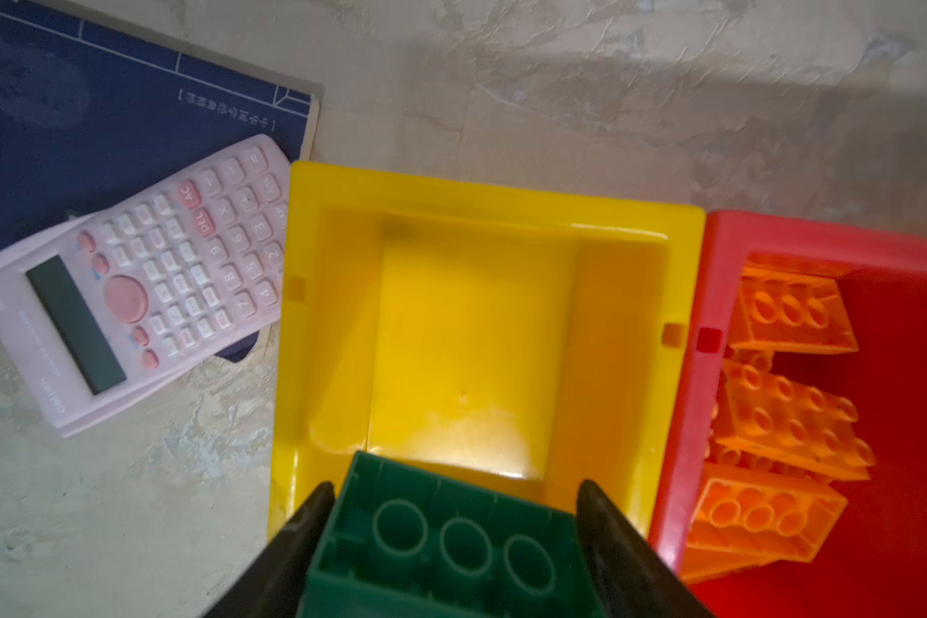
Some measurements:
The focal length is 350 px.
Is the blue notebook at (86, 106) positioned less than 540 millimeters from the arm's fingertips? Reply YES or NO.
YES.

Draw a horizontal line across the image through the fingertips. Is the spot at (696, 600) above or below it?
Below.

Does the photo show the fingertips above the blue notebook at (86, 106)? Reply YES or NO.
NO.

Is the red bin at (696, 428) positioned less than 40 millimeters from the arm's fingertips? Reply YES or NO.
NO.

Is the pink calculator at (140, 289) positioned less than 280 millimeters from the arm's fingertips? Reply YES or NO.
YES.

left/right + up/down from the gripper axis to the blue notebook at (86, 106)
179 millimeters left; 91 millimeters up.

